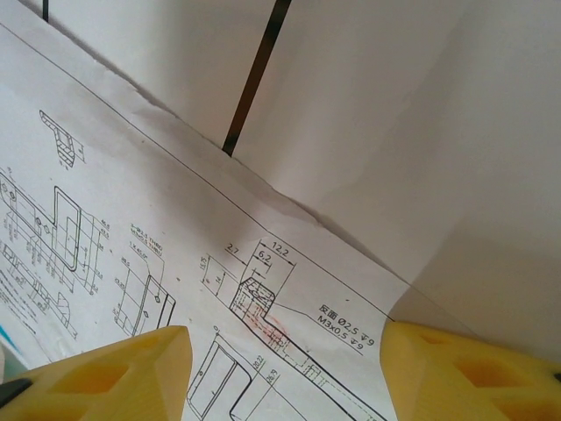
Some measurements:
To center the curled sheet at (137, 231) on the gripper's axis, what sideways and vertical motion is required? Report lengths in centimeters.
To line the gripper up with the curled sheet, it should move 6.1 cm left and 0.3 cm up.
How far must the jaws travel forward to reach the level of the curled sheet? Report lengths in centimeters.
Depth-wise, along the approach, the curled sheet lies in front of the fingers by 5.5 cm.
